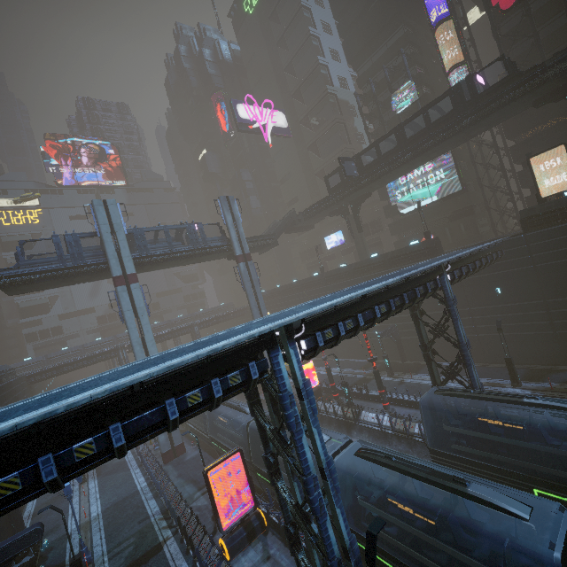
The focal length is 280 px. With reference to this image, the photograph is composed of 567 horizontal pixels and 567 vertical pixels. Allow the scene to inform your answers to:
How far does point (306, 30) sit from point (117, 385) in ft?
236

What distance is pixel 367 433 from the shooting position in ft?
78.7

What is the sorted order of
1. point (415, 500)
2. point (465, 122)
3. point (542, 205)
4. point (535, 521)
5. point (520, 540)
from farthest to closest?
point (465, 122), point (542, 205), point (535, 521), point (415, 500), point (520, 540)

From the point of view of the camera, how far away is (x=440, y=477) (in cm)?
1007

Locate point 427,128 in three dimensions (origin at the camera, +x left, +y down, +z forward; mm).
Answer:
(-14957, -16153, 29453)

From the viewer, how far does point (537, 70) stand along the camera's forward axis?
22562 millimetres

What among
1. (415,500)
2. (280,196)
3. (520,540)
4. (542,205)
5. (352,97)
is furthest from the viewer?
(280,196)

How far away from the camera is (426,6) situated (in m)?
35.8

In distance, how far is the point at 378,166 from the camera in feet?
112

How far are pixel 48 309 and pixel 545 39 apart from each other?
353 feet

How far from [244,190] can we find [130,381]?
7671 cm

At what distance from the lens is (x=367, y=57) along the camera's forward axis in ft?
144

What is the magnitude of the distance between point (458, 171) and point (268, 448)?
4005cm

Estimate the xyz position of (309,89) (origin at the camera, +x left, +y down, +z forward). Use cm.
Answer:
(-540, -4015, 5853)

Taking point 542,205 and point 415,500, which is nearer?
point 415,500

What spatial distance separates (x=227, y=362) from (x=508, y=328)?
97.6 ft

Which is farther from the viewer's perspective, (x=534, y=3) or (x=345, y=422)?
(x=534, y=3)

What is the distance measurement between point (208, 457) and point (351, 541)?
20.2m

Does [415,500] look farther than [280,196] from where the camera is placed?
No

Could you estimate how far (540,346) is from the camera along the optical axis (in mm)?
25734

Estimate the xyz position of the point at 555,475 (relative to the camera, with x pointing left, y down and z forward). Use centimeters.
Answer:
(-1190, 840, 1242)

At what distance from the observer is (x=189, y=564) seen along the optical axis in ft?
51.8

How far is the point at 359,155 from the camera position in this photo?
3616cm
